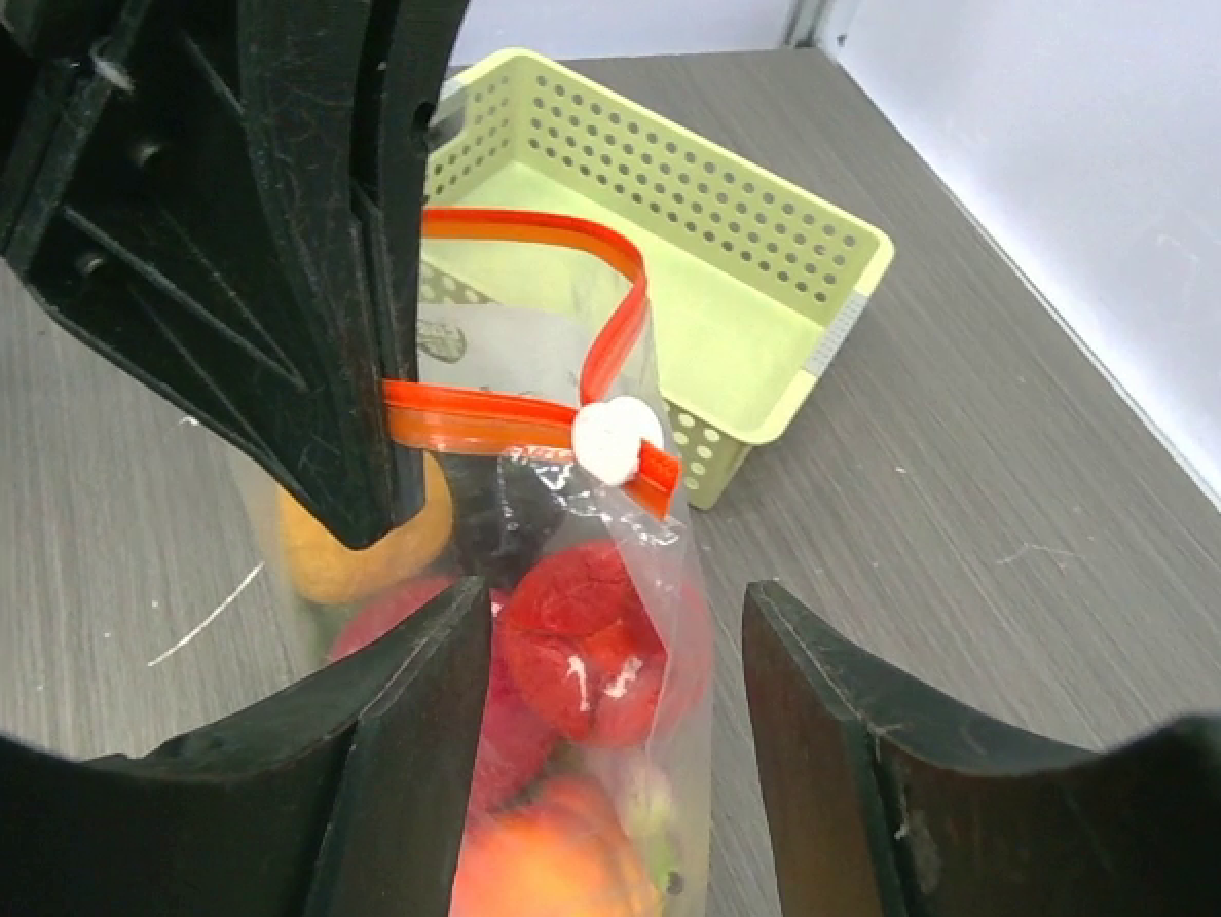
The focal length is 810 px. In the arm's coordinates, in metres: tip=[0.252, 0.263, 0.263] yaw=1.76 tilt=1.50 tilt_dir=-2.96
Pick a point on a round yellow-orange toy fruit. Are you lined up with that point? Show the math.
Round yellow-orange toy fruit: at (416, 549)
Going straight down, the gripper lands at: (505, 871)
Error right in the image ≈ -0.040 m
Error up in the image ≈ 0.026 m
Image right, in the arm's axes = (cos(yaw), sin(yaw)) = (cos(1.76), sin(1.76)) = (-0.188, 0.982)
Image up, in the arm's axes = (-sin(yaw), cos(yaw)) = (-0.982, -0.188)
Move = error right × image right + error up × image up = -0.040 × (-0.188, 0.982) + 0.026 × (-0.982, -0.188) = (-0.018, -0.044) m
Target = tip + move = (0.252, 0.263) + (-0.018, -0.044) = (0.234, 0.219) m
Distance to move = √((-0.018)² + (-0.044)²) = 0.048 m
Lined up (within 0.02 m)? 0.048 ≥ 0.02, so no
